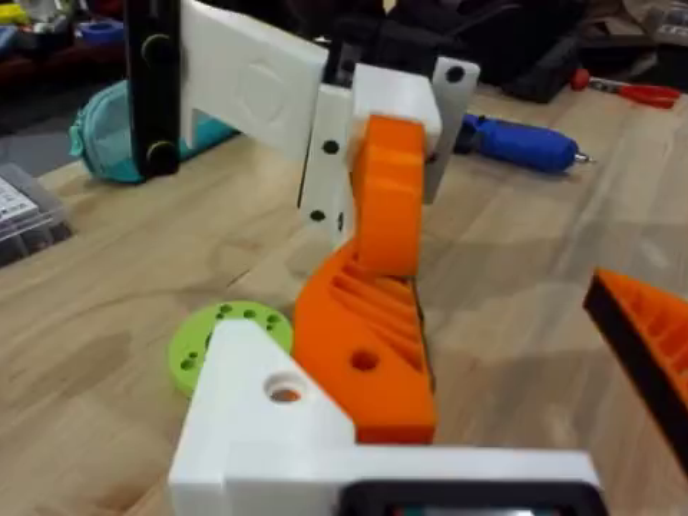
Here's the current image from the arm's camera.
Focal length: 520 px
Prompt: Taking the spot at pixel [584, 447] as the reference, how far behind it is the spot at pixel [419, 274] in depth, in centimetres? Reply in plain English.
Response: About 13.8 centimetres.

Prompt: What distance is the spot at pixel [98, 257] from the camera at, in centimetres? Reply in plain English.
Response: That's 48.4 centimetres.

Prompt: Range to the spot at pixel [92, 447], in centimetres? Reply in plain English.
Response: About 32.6 centimetres from the camera.

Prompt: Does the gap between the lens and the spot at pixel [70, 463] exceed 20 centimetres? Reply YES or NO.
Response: YES.

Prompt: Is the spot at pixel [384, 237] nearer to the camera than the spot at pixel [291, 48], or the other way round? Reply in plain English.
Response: The spot at pixel [384, 237], I think.

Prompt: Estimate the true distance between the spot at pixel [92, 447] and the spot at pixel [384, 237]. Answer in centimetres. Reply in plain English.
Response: Estimated: 26.9 centimetres.

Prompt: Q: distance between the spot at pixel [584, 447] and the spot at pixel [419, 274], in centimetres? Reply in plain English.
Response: approx 19.3 centimetres

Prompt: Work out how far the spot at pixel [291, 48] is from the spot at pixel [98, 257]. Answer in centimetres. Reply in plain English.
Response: Straight line: 32.1 centimetres.

